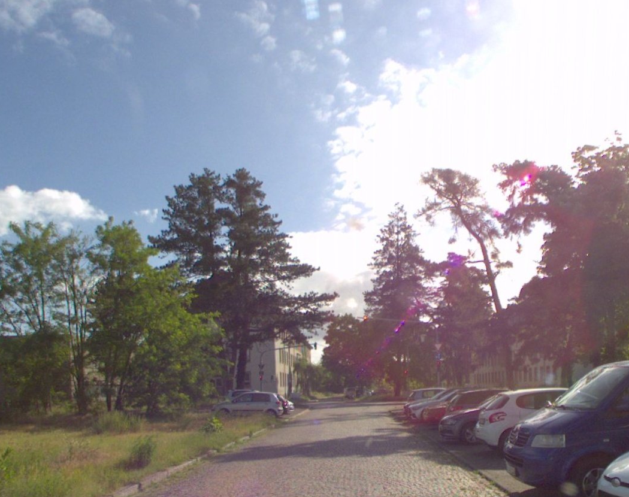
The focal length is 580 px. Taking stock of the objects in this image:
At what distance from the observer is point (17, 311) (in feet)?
92.1

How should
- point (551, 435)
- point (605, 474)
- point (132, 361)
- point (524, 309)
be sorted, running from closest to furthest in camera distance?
1. point (605, 474)
2. point (551, 435)
3. point (132, 361)
4. point (524, 309)

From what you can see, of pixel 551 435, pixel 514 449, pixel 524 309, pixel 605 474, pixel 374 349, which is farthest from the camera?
pixel 374 349

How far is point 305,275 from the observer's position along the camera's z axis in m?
53.8

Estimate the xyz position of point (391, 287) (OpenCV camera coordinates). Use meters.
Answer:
(9.88, 4.94, 74.36)

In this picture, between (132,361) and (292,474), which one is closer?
(292,474)

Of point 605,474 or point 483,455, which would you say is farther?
point 483,455

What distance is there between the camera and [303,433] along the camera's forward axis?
19881mm

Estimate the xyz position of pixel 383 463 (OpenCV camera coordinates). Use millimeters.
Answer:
(1394, 4220, 11104)

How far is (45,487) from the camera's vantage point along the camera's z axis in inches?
282

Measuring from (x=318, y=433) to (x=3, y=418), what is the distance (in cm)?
1563

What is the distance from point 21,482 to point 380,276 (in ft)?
220

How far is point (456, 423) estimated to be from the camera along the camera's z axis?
1501 cm

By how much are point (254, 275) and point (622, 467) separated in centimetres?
4291

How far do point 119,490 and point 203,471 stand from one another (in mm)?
2526

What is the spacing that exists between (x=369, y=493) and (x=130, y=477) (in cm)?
433

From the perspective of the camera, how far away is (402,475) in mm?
9418

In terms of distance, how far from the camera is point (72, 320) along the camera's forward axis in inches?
1067

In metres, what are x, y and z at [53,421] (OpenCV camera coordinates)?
(-11.20, 7.25, 24.51)

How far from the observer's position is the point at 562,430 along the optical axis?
7.00 meters

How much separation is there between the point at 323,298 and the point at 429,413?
31.0m

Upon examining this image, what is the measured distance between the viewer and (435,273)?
71.2 metres

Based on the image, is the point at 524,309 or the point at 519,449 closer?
the point at 519,449
